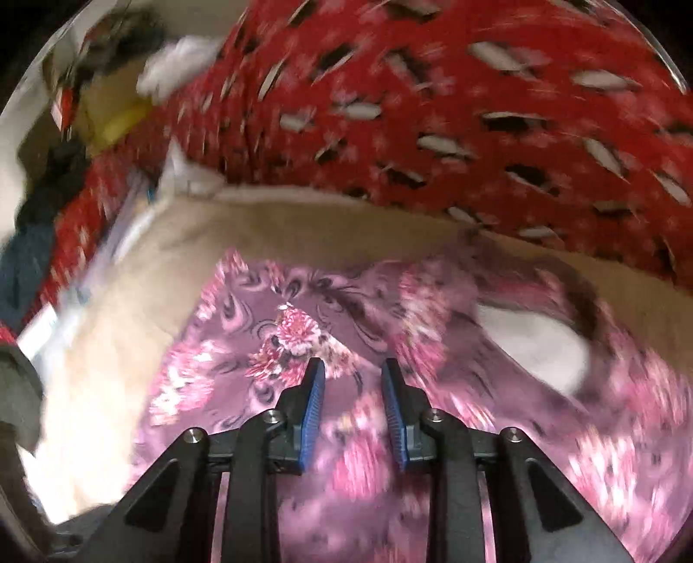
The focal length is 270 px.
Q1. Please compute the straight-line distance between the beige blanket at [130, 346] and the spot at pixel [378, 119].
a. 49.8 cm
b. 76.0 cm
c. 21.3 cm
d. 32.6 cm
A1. d. 32.6 cm

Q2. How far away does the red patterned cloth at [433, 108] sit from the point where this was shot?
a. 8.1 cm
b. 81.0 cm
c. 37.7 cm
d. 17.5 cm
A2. d. 17.5 cm

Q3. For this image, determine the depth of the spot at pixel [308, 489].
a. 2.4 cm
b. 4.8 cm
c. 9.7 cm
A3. c. 9.7 cm

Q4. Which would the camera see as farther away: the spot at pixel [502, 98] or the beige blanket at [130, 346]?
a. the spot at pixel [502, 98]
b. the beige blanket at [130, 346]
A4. b. the beige blanket at [130, 346]

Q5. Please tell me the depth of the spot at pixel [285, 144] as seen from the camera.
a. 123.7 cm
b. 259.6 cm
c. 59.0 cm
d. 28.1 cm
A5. d. 28.1 cm

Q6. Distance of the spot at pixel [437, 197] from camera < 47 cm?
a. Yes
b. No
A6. a. Yes

